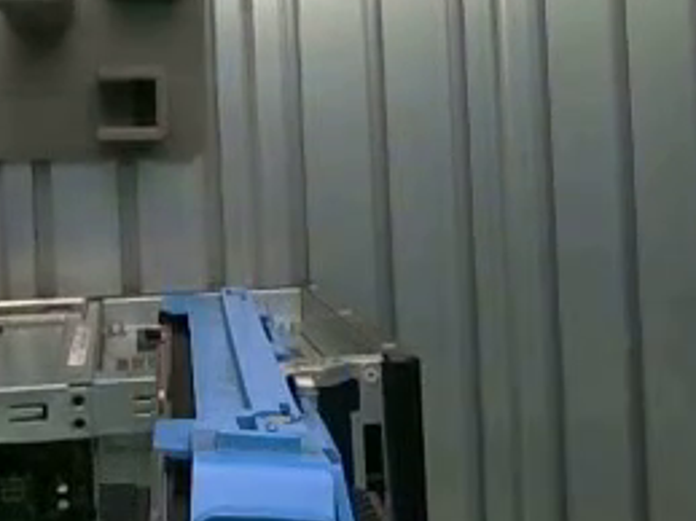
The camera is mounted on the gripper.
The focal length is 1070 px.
The camera sees point (390, 208) at a depth of 51.4 cm.
The camera sees point (291, 267) at a depth of 50.7 cm.
The camera sees point (138, 140) at a depth of 47.8 cm.
The camera sees point (30, 259) at a depth of 47.7 cm.
The camera sees point (232, 17) at a depth of 48.8 cm.
